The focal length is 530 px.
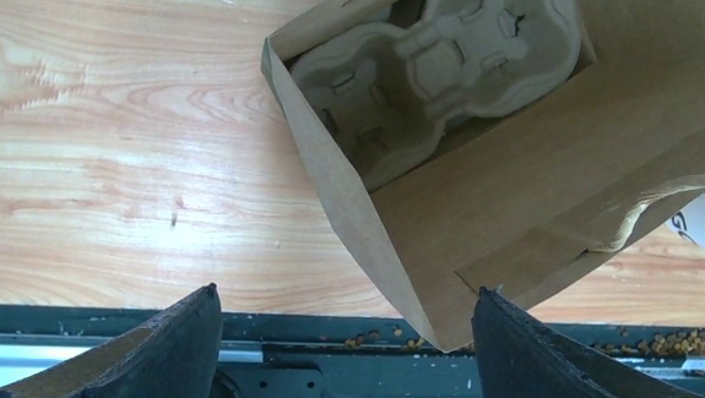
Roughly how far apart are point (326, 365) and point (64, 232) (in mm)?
236

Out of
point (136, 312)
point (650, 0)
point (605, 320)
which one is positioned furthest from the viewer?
point (605, 320)

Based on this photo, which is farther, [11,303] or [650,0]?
[11,303]

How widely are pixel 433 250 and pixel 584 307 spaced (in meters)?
0.311

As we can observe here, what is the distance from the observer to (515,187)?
0.847 ft

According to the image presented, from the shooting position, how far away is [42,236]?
39.9cm

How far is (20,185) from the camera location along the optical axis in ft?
1.280

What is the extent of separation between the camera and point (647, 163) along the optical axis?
0.700 feet

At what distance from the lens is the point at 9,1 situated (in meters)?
0.370

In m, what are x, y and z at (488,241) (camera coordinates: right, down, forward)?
(0.057, 0.018, 0.221)

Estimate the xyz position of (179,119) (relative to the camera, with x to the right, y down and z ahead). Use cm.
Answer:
(-12.9, -5.9, 40.0)

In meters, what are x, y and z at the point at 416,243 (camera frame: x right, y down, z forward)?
(0.030, 0.021, 0.253)

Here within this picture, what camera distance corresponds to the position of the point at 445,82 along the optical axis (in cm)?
38.9

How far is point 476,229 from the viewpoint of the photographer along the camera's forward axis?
0.236 m

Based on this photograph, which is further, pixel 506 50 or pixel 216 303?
pixel 506 50

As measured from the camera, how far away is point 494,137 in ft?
1.171

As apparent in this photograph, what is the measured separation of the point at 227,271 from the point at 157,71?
160 millimetres

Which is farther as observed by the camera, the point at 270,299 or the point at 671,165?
the point at 270,299

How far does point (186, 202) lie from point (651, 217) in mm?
329

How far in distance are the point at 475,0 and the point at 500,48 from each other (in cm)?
3.8

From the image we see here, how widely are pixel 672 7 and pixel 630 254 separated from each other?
255 millimetres

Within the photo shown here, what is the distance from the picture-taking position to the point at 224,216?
1.369 ft

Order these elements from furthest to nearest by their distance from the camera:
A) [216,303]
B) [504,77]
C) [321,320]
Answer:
[321,320] → [504,77] → [216,303]
